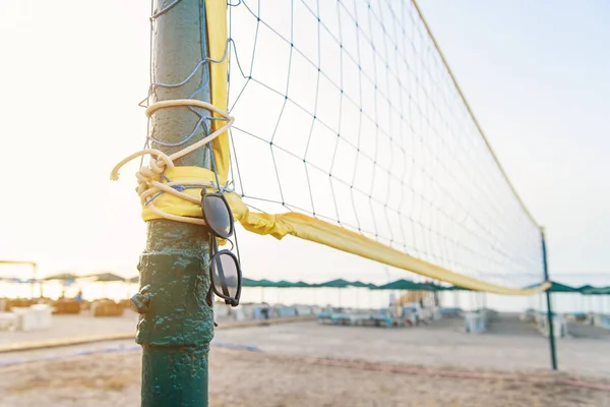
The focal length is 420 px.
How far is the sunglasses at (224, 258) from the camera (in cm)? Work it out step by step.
Edges: (216, 192), (229, 305)
Actual span ≈ 20.0 cm
Apparent span = sqrt((229 - 216)^2 + (305 - 192)^2) = 114 px
Distance = focal length * actual span / apparent span = 420 * 20.0 / 114 = 73.7 cm
